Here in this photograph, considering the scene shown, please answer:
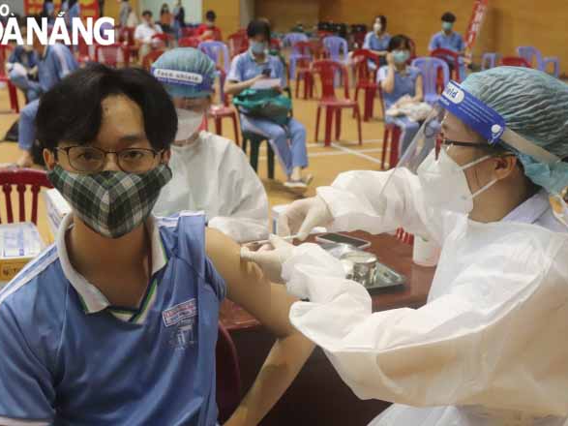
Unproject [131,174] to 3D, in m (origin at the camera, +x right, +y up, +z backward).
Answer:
(-0.27, 0.07, -1.26)

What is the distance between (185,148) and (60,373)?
5.22 feet

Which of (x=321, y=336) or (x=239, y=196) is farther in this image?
(x=239, y=196)

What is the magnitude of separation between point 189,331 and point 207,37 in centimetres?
1008

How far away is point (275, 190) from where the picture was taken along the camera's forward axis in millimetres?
5451

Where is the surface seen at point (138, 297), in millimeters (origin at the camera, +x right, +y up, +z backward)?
(-267, -156, -1296)

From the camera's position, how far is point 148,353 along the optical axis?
127cm

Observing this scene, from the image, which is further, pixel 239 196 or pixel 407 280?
pixel 239 196

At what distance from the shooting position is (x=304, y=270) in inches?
52.0

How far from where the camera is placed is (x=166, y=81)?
2.64m

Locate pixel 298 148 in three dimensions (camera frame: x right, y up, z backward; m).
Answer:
(0.11, 0.48, -5.26)

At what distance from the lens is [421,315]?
1.16 m

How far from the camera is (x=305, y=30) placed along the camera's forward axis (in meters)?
16.1

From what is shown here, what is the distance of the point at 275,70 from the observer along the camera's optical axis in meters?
5.74

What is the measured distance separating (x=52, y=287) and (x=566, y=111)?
3.13 ft

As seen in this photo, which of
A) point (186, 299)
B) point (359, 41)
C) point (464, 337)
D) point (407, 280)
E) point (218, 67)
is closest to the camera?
point (464, 337)

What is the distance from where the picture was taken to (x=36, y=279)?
120 centimetres

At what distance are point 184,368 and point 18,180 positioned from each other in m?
1.57

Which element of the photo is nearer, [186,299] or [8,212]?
[186,299]

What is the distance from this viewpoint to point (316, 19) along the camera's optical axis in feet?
56.7

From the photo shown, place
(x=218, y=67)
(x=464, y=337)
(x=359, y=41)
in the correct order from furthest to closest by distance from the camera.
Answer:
(x=359, y=41), (x=218, y=67), (x=464, y=337)

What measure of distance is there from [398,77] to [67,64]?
2.96 m

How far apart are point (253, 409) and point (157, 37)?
1081 cm
